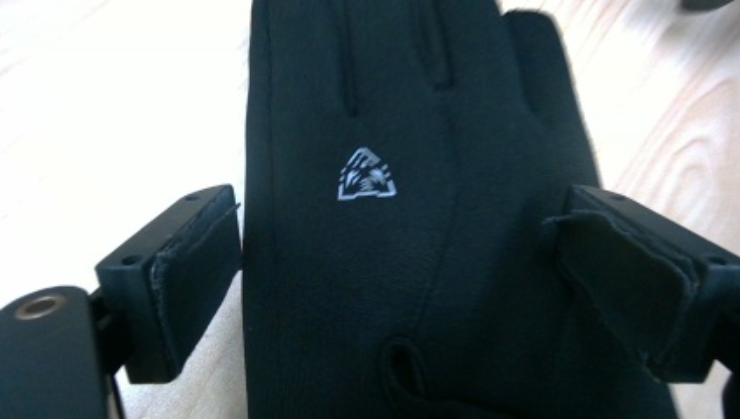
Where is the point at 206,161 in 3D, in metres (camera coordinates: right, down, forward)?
(-0.054, -0.016, 0.125)

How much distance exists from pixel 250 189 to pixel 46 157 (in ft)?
0.229

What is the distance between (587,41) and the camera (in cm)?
16.2

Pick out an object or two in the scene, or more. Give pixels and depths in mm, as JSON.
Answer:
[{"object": "glove", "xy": [411, 217], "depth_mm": 107}]

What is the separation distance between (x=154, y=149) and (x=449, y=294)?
104 mm

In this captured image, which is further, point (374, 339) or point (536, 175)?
point (536, 175)

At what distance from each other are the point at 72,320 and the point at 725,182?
207 mm

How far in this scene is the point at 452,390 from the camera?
95 mm

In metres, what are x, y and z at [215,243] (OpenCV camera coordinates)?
(-0.035, 0.008, 0.085)

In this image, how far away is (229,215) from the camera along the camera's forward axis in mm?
92

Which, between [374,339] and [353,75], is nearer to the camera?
[374,339]

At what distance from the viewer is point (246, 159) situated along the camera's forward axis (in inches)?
4.52

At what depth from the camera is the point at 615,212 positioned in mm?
81

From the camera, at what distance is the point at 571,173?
122mm

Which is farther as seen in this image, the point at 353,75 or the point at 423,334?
the point at 353,75

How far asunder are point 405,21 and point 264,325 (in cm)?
11.4

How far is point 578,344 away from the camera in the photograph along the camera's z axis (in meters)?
0.101

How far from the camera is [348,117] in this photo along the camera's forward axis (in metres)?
0.120
